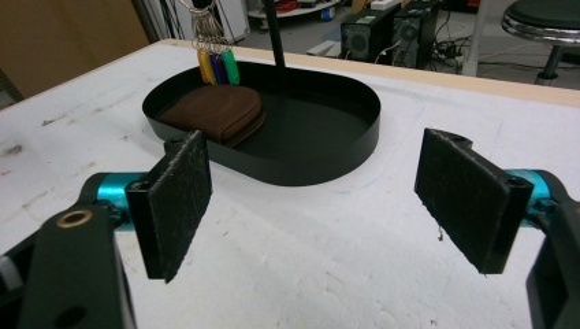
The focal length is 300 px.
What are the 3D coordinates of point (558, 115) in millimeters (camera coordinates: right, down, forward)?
(248, -44, 272)

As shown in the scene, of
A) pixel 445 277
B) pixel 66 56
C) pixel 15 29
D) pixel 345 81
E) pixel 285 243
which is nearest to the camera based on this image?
pixel 445 277

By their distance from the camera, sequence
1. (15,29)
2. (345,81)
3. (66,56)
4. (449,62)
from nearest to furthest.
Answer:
(345,81) → (15,29) → (66,56) → (449,62)

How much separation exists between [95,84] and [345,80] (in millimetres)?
464

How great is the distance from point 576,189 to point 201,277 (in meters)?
0.271

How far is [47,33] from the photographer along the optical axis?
1432 mm

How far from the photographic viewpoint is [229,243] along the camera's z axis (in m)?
0.221

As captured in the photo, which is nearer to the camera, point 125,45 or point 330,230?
point 330,230

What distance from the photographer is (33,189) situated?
12.32 inches

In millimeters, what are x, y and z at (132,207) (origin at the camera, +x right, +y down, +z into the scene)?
(-40, 11, 75)

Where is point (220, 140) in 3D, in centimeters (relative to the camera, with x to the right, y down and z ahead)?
(-6.8, -2.3, 29.6)

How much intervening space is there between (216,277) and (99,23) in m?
1.877

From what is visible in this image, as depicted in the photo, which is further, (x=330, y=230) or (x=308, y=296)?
(x=330, y=230)

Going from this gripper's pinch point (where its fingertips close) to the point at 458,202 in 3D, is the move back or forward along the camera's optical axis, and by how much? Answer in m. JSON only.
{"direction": "back", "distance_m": 0.026}

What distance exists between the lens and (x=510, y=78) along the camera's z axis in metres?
1.492

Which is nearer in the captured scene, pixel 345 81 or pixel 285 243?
pixel 285 243

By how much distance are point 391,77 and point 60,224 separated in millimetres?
404

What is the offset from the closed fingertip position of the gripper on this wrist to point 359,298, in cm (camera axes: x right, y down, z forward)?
(3.3, 7.3, 6.4)

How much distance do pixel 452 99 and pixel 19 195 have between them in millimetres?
468

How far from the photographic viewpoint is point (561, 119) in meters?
0.267

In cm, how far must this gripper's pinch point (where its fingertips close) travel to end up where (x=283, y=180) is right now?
14.1

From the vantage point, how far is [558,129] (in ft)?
0.849

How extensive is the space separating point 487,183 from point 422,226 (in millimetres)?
144

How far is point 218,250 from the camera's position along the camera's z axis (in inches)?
8.61

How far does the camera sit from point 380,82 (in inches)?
14.50

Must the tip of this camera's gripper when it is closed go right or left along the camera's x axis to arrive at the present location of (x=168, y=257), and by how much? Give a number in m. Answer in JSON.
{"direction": "left", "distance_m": 0.041}

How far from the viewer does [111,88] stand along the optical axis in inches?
19.86
